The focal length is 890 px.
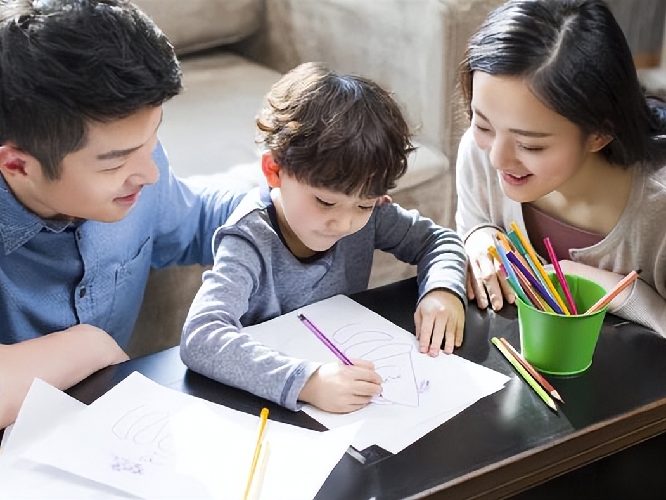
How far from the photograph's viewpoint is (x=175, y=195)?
1.29 m

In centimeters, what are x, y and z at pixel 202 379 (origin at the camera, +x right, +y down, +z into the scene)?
(-14, 14, 95)

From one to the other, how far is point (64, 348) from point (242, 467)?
27 cm

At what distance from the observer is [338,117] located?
1.03m

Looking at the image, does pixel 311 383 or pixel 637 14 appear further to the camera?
pixel 637 14

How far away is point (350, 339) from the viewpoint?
3.35 feet

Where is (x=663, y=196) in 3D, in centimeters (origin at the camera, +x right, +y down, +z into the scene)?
(43, -7, 115)

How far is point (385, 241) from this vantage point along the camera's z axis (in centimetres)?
121

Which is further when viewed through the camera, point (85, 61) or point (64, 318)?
point (64, 318)

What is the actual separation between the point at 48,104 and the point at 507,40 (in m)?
0.55

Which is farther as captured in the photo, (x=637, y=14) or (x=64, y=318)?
(x=637, y=14)

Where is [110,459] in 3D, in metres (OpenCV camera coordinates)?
(-0.21, 0.20, 0.84)

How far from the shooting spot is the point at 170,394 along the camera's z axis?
3.04ft

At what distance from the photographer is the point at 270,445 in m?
0.85

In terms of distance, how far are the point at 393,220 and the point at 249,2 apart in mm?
1027

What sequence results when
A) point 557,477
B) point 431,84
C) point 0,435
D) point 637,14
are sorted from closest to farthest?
point 0,435
point 557,477
point 431,84
point 637,14

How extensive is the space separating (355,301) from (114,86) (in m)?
0.39

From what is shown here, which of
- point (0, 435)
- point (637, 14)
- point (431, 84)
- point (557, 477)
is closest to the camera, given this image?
point (0, 435)

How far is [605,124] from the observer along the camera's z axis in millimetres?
1109

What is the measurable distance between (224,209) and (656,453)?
0.68 metres

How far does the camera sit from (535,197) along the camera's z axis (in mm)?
1186

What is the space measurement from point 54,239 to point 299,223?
31 centimetres

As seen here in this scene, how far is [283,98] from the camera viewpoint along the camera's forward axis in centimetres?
108
